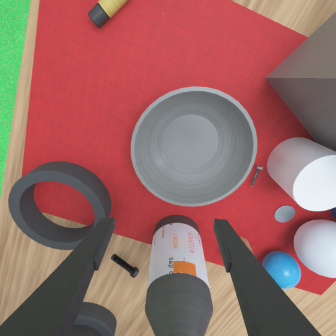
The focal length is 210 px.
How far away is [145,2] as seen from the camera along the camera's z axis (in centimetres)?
16.1

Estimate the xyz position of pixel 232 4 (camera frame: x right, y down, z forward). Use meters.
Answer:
(0.049, -0.126, 0.161)

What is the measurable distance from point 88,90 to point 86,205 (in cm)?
12.5

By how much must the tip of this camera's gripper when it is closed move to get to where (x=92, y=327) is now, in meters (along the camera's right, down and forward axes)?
(-0.104, 0.192, 0.162)

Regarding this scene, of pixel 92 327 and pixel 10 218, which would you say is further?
pixel 92 327

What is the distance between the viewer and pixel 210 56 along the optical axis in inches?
6.91

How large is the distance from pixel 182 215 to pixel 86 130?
0.449 feet

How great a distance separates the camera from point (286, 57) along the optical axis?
6.88 inches

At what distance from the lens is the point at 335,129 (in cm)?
14.8

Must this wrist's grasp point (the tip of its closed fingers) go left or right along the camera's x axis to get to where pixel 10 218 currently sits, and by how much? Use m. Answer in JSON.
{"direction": "left", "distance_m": 0.185}

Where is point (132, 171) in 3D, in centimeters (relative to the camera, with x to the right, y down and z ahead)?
(-3.7, 0.3, 21.9)

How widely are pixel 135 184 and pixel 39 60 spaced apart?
0.462ft

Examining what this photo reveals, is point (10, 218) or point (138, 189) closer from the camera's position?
point (138, 189)

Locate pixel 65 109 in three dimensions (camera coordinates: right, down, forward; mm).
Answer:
(-96, -55, 195)

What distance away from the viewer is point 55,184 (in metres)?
0.227

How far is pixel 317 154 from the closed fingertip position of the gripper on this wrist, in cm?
12.9

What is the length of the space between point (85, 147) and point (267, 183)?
0.193 metres

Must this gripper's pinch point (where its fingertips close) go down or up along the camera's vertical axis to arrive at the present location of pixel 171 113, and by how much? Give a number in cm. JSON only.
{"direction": "up", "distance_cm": 8.3}

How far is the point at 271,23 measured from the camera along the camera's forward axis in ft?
0.543

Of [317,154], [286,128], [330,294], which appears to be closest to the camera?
[317,154]

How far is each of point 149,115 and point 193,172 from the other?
7.5 cm

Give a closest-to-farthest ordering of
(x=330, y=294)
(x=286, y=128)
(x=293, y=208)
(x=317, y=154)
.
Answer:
(x=317, y=154), (x=286, y=128), (x=293, y=208), (x=330, y=294)

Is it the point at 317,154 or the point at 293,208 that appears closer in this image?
the point at 317,154

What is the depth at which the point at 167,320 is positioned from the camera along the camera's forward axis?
0.481 feet

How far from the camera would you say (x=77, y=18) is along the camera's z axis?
16.6 centimetres

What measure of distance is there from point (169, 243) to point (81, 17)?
207mm

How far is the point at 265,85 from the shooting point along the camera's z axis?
0.603ft
